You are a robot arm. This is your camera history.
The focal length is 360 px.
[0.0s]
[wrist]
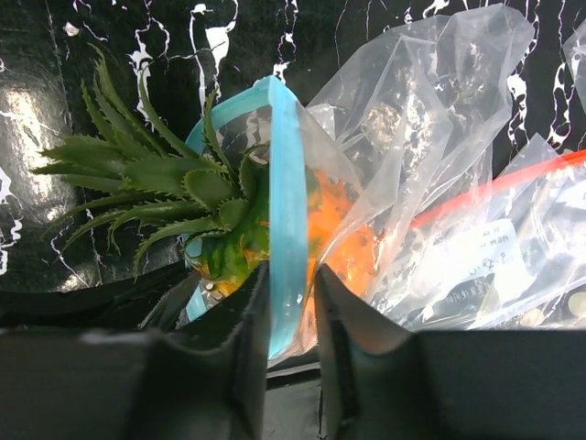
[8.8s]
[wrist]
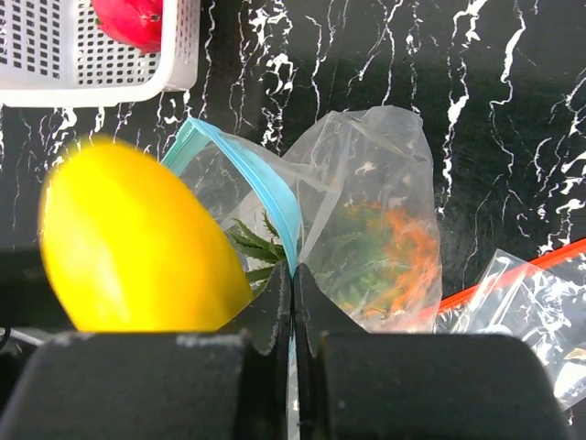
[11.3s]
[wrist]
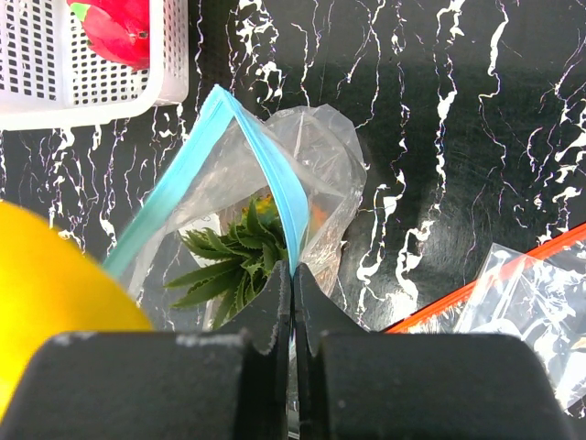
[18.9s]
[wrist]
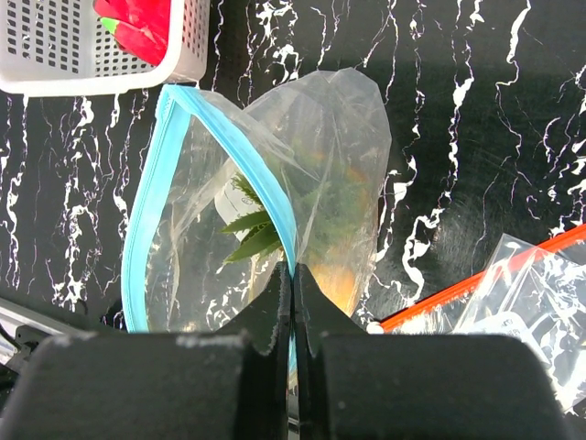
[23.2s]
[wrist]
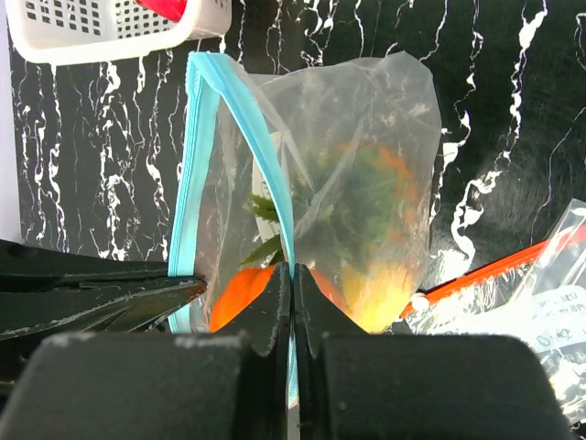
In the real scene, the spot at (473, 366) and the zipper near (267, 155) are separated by 0.069 m, point to point.
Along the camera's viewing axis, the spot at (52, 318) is 0.136 m out.
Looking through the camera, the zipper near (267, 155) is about 0.090 m away.
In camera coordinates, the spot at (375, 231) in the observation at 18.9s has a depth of 0.374 m.
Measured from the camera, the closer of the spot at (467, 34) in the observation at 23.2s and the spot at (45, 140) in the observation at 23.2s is the spot at (467, 34) in the observation at 23.2s.
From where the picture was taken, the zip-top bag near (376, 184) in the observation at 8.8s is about 0.325 m away.
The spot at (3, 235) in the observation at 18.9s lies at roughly 0.571 m from the camera.
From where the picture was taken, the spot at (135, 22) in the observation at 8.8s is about 0.338 m away.
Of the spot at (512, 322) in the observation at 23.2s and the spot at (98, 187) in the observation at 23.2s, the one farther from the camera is the spot at (98, 187) in the observation at 23.2s.
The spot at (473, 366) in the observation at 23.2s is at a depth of 0.032 m.
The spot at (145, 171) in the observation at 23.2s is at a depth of 0.489 m.
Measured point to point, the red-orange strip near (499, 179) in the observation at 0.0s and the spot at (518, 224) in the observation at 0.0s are 0.061 m apart.
